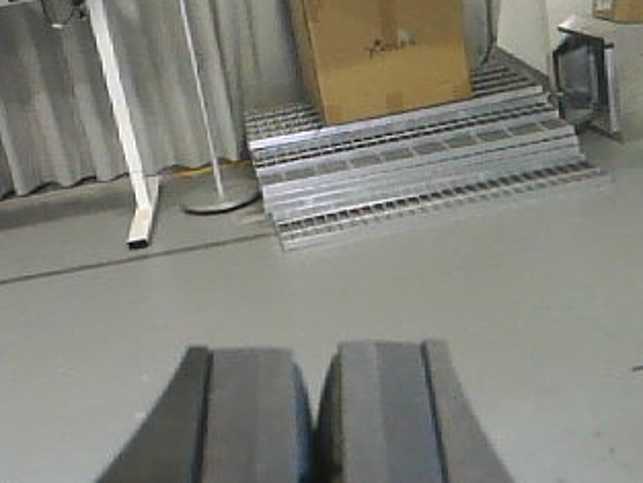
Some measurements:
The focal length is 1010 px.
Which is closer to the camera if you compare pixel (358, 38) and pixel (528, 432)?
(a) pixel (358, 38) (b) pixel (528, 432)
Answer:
b
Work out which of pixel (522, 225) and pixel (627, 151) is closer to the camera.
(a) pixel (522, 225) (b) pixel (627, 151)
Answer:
a
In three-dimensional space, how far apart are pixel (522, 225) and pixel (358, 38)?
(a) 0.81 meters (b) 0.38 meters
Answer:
a
